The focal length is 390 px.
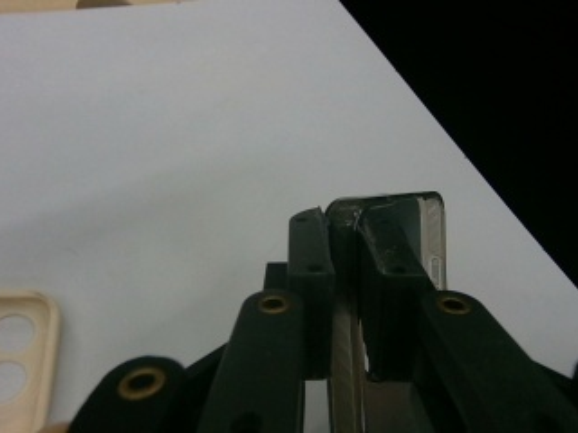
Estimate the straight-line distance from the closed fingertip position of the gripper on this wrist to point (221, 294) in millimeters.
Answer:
145

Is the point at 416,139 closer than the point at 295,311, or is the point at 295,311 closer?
the point at 295,311

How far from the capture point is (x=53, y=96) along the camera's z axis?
10.02 inches

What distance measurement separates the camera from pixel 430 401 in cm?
6.9

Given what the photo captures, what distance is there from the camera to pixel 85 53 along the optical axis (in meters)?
0.279

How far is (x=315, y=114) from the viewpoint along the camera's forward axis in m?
0.347

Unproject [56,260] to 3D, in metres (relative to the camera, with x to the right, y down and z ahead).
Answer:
(-0.123, 0.023, 0.213)

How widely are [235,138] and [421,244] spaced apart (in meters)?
0.204

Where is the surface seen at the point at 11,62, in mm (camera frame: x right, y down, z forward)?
(-175, -98, 253)

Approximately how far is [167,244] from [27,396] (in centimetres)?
9.8

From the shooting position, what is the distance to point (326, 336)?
8.1 centimetres

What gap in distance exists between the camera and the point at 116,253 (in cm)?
22.7

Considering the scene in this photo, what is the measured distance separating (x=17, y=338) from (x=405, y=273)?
19.5 cm

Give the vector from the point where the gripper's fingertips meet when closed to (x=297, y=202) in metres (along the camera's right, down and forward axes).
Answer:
(-0.008, -0.018, 0.183)

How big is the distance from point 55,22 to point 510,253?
42.5 cm

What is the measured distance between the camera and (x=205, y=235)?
0.833ft

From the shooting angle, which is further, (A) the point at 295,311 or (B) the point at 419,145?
(B) the point at 419,145

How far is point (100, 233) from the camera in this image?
228 millimetres

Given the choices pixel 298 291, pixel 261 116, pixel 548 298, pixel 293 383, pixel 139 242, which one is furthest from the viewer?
pixel 548 298

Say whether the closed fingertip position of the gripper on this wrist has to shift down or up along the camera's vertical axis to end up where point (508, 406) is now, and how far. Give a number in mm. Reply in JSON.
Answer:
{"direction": "down", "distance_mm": 17}

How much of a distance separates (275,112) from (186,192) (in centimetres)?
11.1

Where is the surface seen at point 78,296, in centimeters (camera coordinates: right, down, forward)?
(-11.0, 4.2, 20.9)

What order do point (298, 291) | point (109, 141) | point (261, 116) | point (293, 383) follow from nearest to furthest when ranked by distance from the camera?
point (293, 383) < point (298, 291) < point (109, 141) < point (261, 116)

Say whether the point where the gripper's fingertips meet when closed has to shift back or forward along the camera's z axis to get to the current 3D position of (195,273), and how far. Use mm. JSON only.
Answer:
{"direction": "forward", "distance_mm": 127}

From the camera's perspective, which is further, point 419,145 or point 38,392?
point 419,145

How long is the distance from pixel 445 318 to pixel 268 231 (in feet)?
0.696

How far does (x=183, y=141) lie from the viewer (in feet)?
0.916
